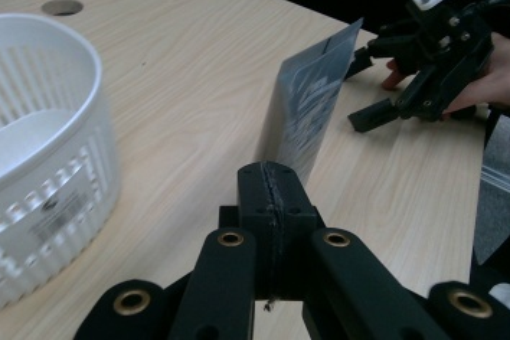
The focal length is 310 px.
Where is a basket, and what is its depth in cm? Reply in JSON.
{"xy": [25, 177], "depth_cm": 12.7}
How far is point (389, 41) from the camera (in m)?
0.326
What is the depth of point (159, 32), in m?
0.391
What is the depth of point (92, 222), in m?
0.193
